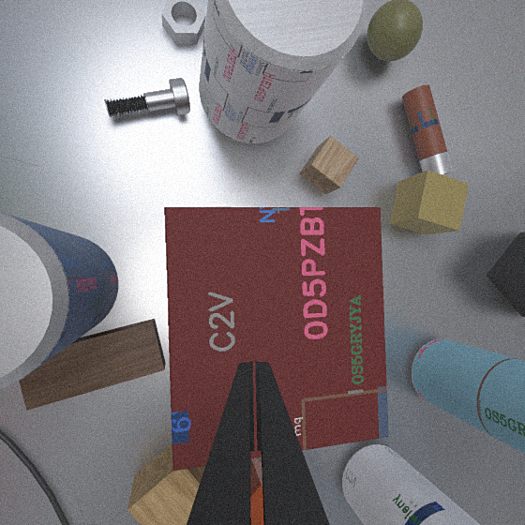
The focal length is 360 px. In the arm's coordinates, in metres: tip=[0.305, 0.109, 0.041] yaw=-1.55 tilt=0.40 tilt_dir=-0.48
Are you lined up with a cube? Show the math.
Cube: pixel (164, 492)
Where the gripper would land: (222, 325)
Gap right in the picture ≈ -0.033 m
Gap up in the picture ≈ -0.101 m
Picture right, in the arm's axes = (cos(yaw), sin(yaw)) = (cos(-1.55), sin(-1.55)) = (0.021, -1.000)
Picture up, in the arm's axes = (-sin(yaw), cos(yaw)) = (1.000, 0.021)
Move = gap right × picture right + gap up × picture up = -0.033 × (0.021, -1.000) + (-0.101) × (1.000, 0.021) = (-0.102, 0.031) m
New position = tip + move = (0.305, 0.109) + (-0.102, 0.031) = (0.203, 0.140) m
Distance to move = √((-0.102)² + 0.031²) = 0.107 m
Lined up (within 0.02 m)? 0.107 ≥ 0.02, so no
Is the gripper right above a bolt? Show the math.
Bolt: pixel (154, 100)
Where the gripper would land: (222, 325)
Gap right in the picture ≈ -0.035 m
Gap up in the picture ≈ 0.141 m
Picture right, in the arm's axes = (cos(yaw), sin(yaw)) = (cos(-1.55), sin(-1.55)) = (0.021, -1.000)
Picture up, in the arm's axes = (-sin(yaw), cos(yaw)) = (1.000, 0.021)
Move = gap right × picture right + gap up × picture up = -0.035 × (0.021, -1.000) + 0.141 × (1.000, 0.021) = (0.140, 0.038) m
New position = tip + move = (0.305, 0.109) + (0.140, 0.038) = (0.445, 0.147) m
Distance to move = √(0.140² + 0.038²) = 0.145 m
Lined up (within 0.02 m)? 0.145 ≥ 0.02, so no
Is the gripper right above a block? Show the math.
Block: pixel (96, 364)
Where the gripper would land: (222, 325)
Gap right in the picture ≈ -0.073 m
Gap up in the picture ≈ -0.027 m
Picture right, in the arm's axes = (cos(yaw), sin(yaw)) = (cos(-1.55), sin(-1.55)) = (0.021, -1.000)
Picture up, in the arm's axes = (-sin(yaw), cos(yaw)) = (1.000, 0.021)
Move = gap right × picture right + gap up × picture up = -0.073 × (0.021, -1.000) + (-0.027) × (1.000, 0.021) = (-0.029, 0.072) m
New position = tip + move = (0.305, 0.109) + (-0.029, 0.072) = (0.276, 0.181) m
Distance to move = √((-0.029)² + 0.072²) = 0.078 m
Lined up (within 0.02 m)? 0.078 ≥ 0.02, so no
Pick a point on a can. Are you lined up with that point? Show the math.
Can: pixel (48, 293)
Where the gripper would land: (222, 325)
Gap right in the picture ≈ -0.067 m
Gap up in the picture ≈ 0.023 m
Picture right, in the arm's axes = (cos(yaw), sin(yaw)) = (cos(-1.55), sin(-1.55)) = (0.021, -1.000)
Picture up, in the arm's axes = (-sin(yaw), cos(yaw)) = (1.000, 0.021)
Move = gap right × picture right + gap up × picture up = -0.067 × (0.021, -1.000) + 0.023 × (1.000, 0.021) = (0.022, 0.067) m
New position = tip + move = (0.305, 0.109) + (0.022, 0.067) = (0.327, 0.176) m
Distance to move = √(0.022² + 0.067²) = 0.071 m
Lined up (within 0.02 m)? 0.071 ≥ 0.02, so no
